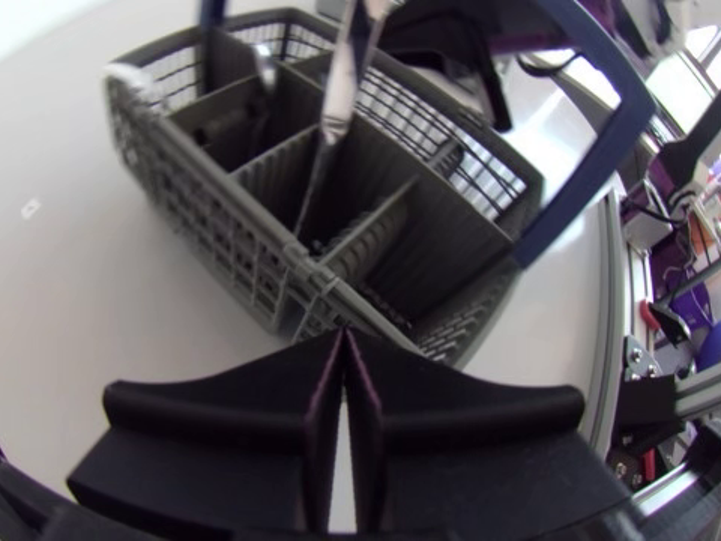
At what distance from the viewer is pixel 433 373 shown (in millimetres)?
64

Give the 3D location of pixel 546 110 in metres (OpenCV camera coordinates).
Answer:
(0.371, -0.306, 0.546)

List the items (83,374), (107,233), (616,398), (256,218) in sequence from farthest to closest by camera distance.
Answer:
(616,398) > (107,233) > (83,374) > (256,218)

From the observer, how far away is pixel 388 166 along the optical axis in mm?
184

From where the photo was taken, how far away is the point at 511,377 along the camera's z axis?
0.822 ft

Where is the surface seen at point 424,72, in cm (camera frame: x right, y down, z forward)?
(9.9, -29.1, 43.9)

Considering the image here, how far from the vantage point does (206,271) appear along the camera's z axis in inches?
8.34

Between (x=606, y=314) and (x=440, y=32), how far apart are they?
33.5 cm

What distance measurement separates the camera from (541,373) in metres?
0.262

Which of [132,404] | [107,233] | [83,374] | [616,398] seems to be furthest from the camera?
[616,398]

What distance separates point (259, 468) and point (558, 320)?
334mm

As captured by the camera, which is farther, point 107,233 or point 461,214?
point 107,233

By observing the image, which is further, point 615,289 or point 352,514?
point 615,289

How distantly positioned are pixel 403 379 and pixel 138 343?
0.186 meters

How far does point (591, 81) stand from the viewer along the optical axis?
96.9cm

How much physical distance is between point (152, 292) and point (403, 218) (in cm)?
16.6

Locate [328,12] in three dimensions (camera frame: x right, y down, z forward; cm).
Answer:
(-4.8, -42.0, 44.0)

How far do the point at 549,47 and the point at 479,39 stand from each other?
5.5 cm

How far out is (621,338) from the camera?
10.53 inches

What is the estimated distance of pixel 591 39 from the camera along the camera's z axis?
9.2 cm

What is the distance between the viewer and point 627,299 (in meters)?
0.296

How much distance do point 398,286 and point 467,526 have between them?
0.192 metres

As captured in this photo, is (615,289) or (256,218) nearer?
(256,218)
